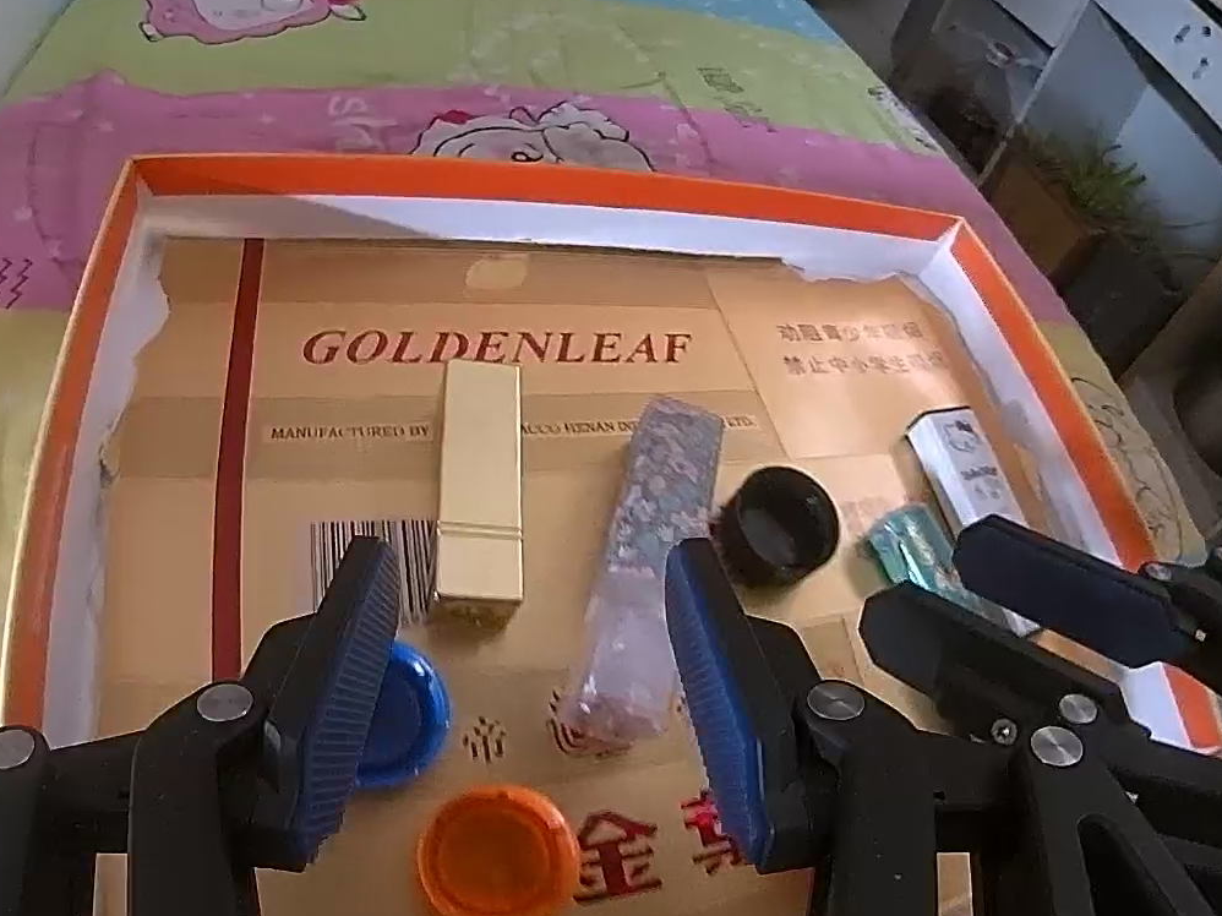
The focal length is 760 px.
The gold box has a width of 2 cm.
The real-world distance between the gold box at (x=483, y=491) and the orange tray at (x=554, y=187) is approximately 11 cm.
In camera coordinates, the orange tray has a depth of 23 cm.
